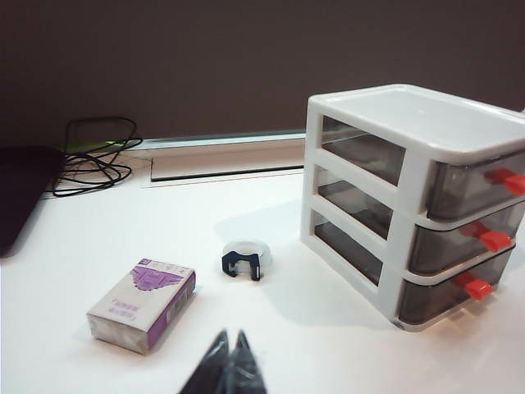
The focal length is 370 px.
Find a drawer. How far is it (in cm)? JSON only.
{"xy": [410, 197], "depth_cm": 26.6}
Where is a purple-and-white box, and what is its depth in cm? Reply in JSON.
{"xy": [144, 304], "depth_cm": 29.2}
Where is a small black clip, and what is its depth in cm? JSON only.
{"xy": [242, 261], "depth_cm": 35.9}
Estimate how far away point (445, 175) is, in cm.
24.5
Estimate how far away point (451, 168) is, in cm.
24.2
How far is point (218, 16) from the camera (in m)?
0.563
